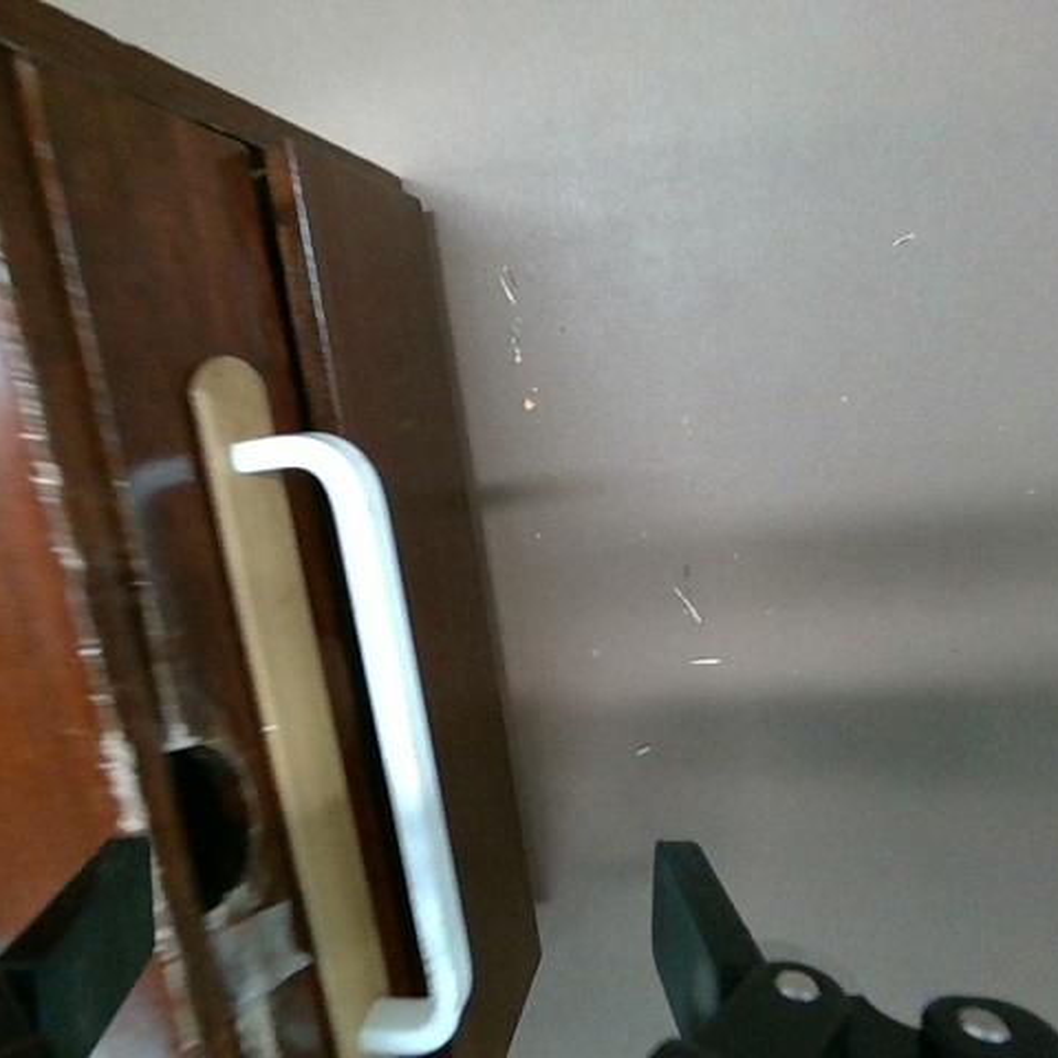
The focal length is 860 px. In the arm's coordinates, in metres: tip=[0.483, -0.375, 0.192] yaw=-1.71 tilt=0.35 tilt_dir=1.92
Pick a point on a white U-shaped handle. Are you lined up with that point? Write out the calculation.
White U-shaped handle: pixel (400, 1026)
Going straight down, the gripper lands at: (581, 575)
Gap right in the image ≈ -0.017 m
Gap up in the image ≈ -0.074 m
Image right, in the arm's axes = (cos(yaw), sin(yaw)) = (cos(-1.71), sin(-1.71)) = (-0.139, -0.990)
Image up, in the arm's axes = (-sin(yaw), cos(yaw)) = (0.990, -0.139)
Move = gap right × image right + gap up × image up = -0.017 × (-0.139, -0.990) + (-0.074) × (0.990, -0.139) = (-0.071, 0.027) m
Target = tip + move = (0.483, -0.375) + (-0.071, 0.027) = (0.412, -0.348) m
Distance to move = √((-0.071)² + 0.027²) = 0.076 m
Lined up (within 0.02 m)? 0.076 ≥ 0.02, so no
